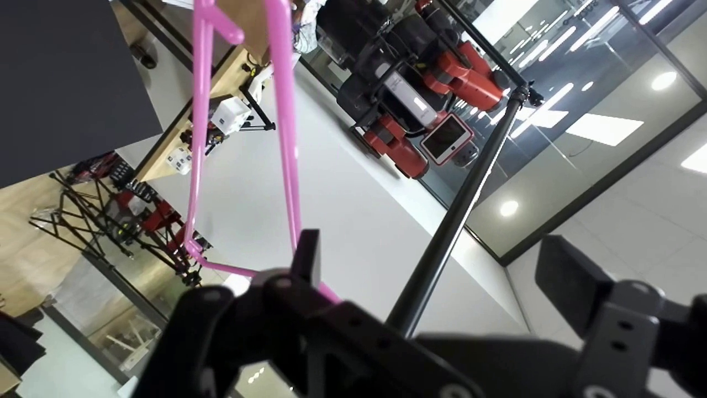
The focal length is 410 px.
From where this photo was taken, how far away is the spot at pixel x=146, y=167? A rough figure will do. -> 73 inches
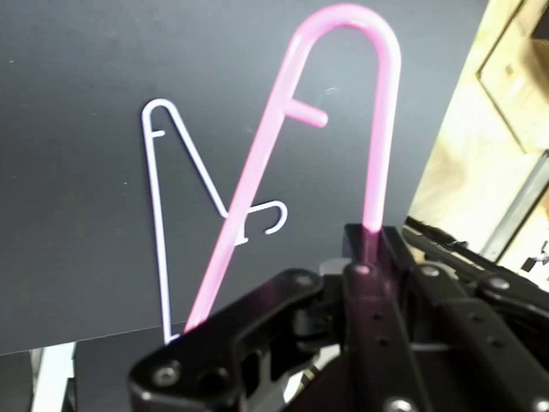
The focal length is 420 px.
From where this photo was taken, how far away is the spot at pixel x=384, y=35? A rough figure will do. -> 5 inches
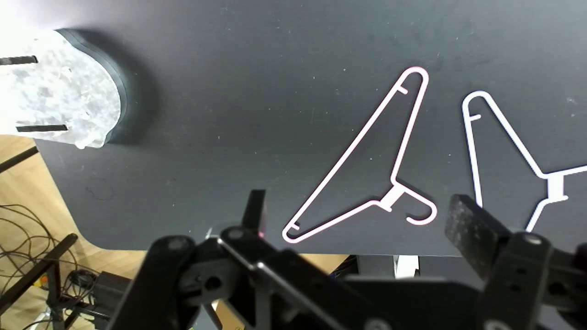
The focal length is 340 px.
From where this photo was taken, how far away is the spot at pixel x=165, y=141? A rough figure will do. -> 23 inches
